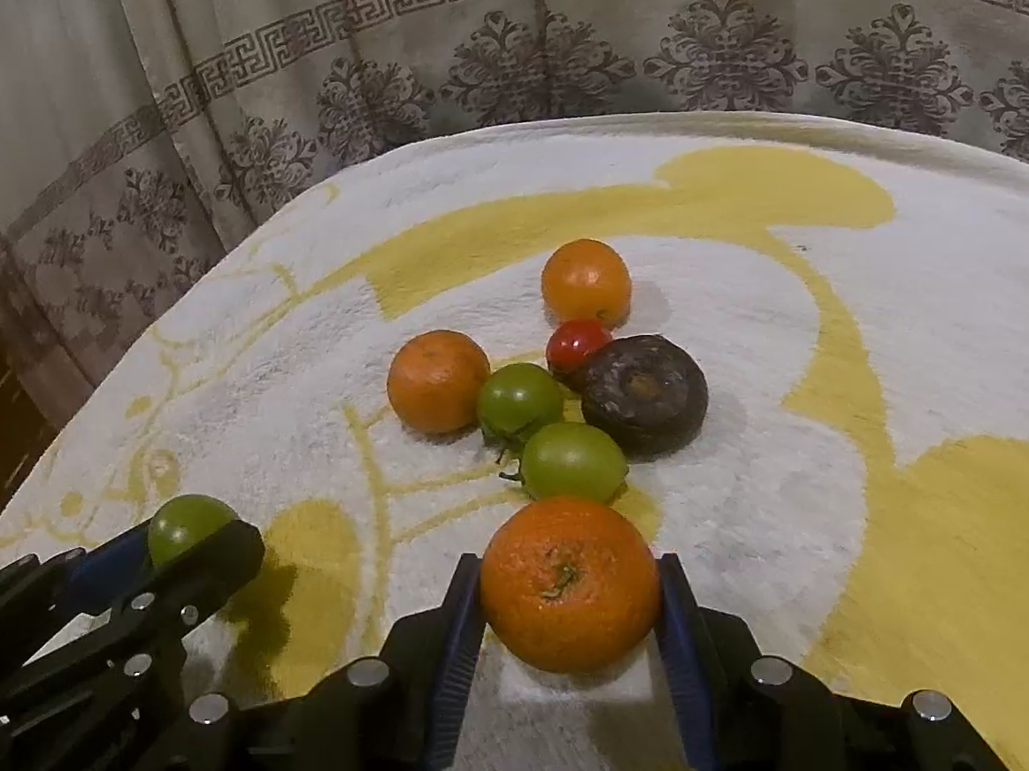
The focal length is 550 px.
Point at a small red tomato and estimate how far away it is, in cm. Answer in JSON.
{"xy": [578, 339], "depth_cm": 19.2}
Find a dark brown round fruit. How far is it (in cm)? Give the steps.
Location: (641, 387)
Opposite edges: (594, 354), (695, 434)
Apparent span = √((695 - 594)² + (434 - 354)²) = 129 px
Actual span ≈ 4.2 cm
Depth = focal length × actual span / apparent span = 550 × 4.2 / 129 = 17.9 cm
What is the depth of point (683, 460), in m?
0.17
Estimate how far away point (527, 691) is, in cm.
13.4
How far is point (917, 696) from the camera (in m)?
0.07
